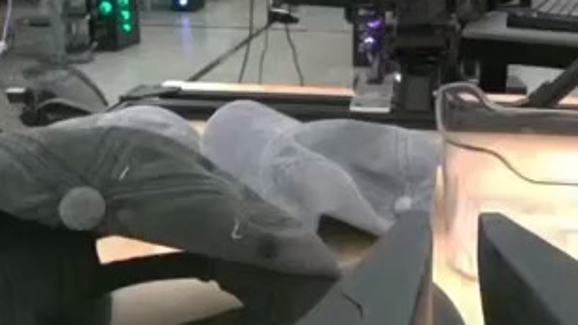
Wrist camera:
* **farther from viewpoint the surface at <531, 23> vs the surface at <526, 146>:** The surface at <531, 23>
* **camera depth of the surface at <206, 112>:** 808 mm
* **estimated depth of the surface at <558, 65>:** 1002 mm
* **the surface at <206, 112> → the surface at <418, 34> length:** 288 mm
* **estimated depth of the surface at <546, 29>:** 1010 mm
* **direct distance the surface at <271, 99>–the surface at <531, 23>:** 510 mm
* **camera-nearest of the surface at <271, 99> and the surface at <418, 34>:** The surface at <418, 34>
